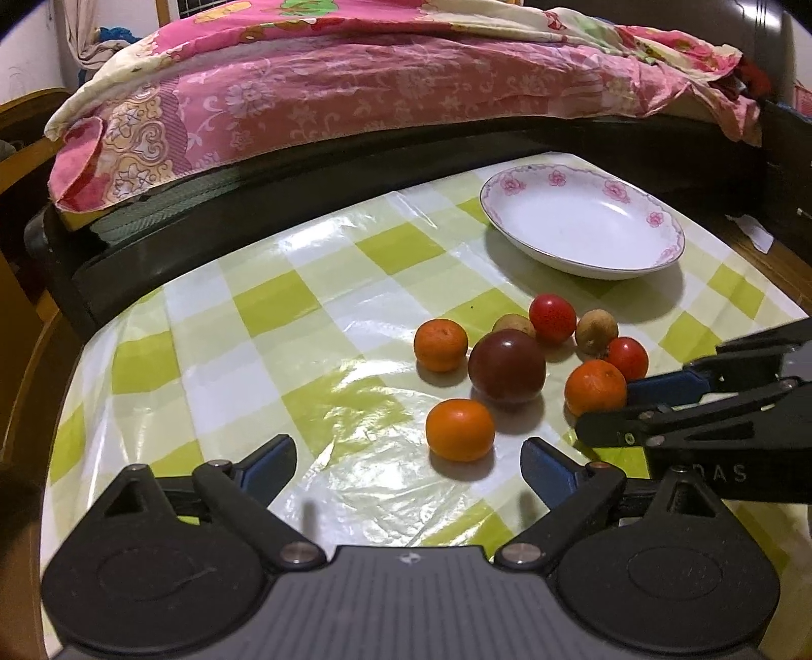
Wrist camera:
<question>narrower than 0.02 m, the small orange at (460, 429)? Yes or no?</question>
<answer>No</answer>
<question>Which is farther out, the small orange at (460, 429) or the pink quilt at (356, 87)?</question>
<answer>I think the pink quilt.</answer>
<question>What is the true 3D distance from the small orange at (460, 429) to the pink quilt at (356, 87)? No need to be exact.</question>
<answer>Estimated: 0.32 m.</answer>
